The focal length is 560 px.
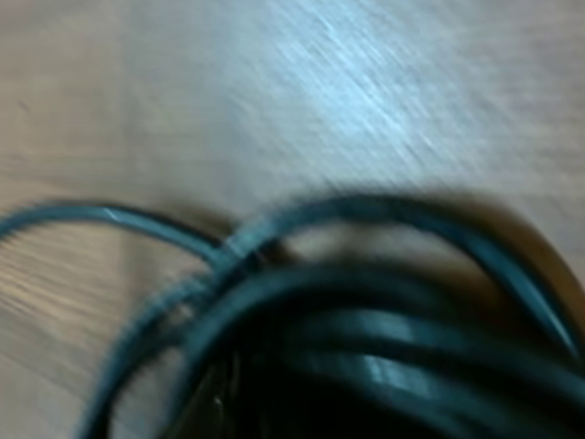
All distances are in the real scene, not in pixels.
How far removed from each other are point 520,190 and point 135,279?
0.332 ft

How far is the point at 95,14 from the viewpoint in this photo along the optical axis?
0.151m

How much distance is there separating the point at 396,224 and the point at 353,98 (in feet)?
0.078

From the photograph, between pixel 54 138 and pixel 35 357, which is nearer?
pixel 54 138

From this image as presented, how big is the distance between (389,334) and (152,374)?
78mm

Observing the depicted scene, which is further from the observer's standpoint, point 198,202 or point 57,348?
point 57,348

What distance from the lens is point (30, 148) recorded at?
181 mm

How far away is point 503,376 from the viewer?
8.5cm

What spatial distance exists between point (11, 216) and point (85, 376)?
2.60 inches

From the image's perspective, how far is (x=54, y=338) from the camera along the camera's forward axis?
18.1 cm

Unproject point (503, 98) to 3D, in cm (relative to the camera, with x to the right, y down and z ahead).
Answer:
(3.1, -1.8, 8.5)

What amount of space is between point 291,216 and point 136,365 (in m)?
0.065

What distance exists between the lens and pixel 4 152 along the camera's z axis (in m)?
0.194

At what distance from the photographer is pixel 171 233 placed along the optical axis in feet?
0.434

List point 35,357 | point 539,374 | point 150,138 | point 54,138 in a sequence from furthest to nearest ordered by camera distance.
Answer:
point 35,357 > point 54,138 > point 150,138 > point 539,374

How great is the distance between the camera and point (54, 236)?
0.175 meters

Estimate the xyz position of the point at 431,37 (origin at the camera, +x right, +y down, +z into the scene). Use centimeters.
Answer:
(2.2, -3.0, 9.1)

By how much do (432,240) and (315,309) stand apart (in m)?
0.025

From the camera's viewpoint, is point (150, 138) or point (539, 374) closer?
point (539, 374)

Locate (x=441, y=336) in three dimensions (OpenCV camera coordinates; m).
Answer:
(0.023, 0.018, 0.089)

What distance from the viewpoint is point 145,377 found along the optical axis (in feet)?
0.486

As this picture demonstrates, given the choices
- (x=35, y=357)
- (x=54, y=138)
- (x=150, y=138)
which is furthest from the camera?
(x=35, y=357)

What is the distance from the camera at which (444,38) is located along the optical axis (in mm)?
89
